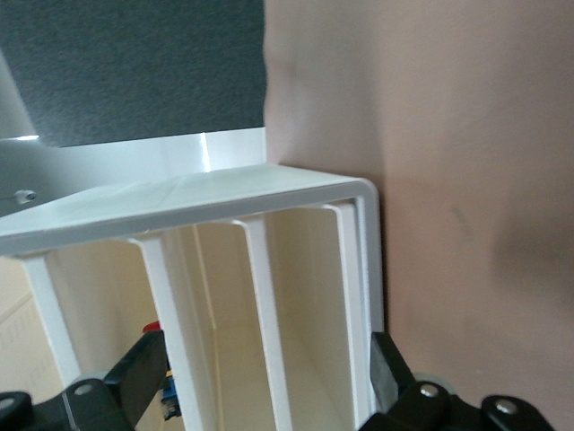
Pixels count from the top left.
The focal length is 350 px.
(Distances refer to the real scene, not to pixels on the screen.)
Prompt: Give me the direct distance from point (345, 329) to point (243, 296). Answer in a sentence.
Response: I'd say 32.8 centimetres.

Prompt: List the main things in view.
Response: White compartmented unit, wall, dark grey panel, black gripper fingers, small colourful items

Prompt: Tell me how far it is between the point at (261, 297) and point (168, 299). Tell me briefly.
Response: Straight line: 6.1 centimetres.

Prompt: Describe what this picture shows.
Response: A tilted view from a gripper shows a white unit with open compartments next to a plain wall, with a dark grey panel behind it.

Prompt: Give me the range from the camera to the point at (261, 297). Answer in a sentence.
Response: It's about 24.1 centimetres away.

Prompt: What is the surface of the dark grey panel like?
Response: It has a fine, speckled, fabric-like texture.

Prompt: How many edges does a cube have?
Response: Twelve

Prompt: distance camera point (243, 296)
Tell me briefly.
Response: Roughly 58.4 centimetres from the viewpoint.

